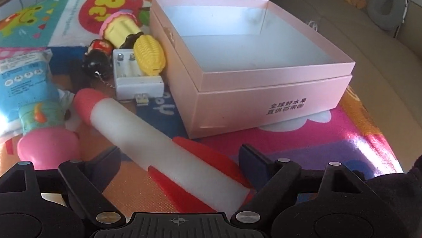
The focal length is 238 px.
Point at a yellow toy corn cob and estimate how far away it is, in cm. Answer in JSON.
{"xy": [150, 56], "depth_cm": 23.5}
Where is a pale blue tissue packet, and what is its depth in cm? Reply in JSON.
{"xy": [18, 78], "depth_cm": 18.3}
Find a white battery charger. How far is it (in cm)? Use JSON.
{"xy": [134, 75], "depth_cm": 24.8}
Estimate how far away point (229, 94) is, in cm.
18.7
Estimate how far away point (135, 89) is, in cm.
22.8
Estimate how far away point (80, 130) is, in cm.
19.9
